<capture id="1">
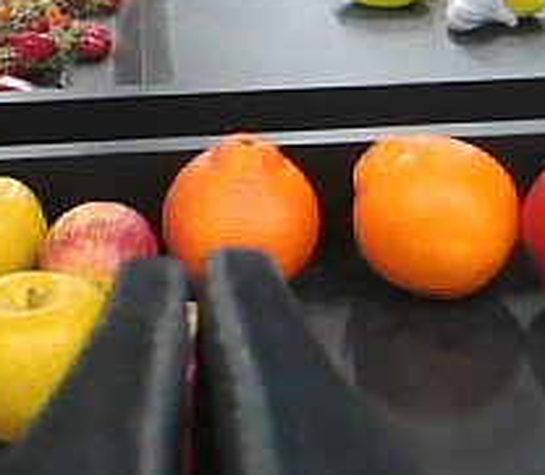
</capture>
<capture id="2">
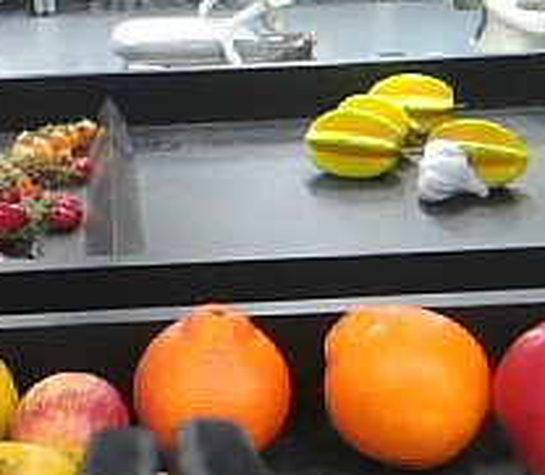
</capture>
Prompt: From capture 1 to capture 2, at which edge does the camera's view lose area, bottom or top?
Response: bottom

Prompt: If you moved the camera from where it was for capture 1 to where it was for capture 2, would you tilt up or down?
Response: up

